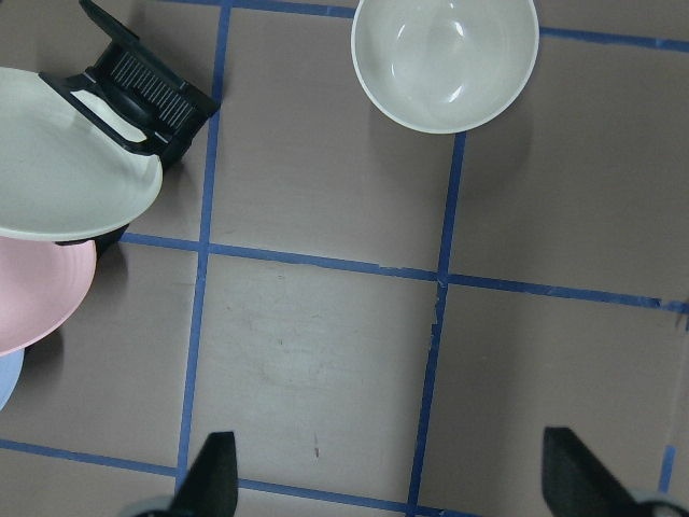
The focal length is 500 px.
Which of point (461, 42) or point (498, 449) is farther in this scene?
point (498, 449)

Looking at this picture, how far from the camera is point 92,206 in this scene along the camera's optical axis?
415mm

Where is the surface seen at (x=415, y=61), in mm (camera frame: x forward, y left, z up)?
(459, -62, 183)

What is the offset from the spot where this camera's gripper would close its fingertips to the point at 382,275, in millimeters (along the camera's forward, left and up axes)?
(327, -22, 43)

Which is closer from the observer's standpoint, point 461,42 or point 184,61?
point 461,42

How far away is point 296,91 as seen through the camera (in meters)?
0.48

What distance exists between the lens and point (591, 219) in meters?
0.47

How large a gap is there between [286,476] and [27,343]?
27.2 cm

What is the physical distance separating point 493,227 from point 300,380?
241 millimetres

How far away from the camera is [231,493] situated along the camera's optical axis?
14.1 cm

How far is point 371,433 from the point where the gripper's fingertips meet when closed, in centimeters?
36.0

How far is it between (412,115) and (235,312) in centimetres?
25.5

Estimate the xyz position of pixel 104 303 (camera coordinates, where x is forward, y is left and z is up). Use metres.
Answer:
(0.510, 0.247, -0.044)

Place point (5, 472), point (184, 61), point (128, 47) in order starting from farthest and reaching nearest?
point (5, 472)
point (184, 61)
point (128, 47)

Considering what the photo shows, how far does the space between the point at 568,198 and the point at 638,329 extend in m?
0.14

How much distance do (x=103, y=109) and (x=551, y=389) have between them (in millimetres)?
504

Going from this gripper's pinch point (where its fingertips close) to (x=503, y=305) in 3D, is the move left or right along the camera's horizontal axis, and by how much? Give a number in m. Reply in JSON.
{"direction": "right", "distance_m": 0.138}

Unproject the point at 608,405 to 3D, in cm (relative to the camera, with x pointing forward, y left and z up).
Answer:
(48.2, -25.2, -14.0)

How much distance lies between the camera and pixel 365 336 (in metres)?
0.49

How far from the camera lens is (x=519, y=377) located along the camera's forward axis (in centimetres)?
48.6

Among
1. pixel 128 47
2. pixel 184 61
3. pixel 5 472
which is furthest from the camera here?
pixel 5 472

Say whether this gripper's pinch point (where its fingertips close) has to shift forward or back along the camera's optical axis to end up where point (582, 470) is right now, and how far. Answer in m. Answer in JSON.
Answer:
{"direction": "back", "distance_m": 0.040}

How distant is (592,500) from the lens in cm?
11.5

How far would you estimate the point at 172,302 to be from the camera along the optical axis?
50.4cm

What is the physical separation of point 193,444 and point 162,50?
1.298ft

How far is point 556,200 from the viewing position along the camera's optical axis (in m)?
0.47

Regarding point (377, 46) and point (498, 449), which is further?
point (498, 449)
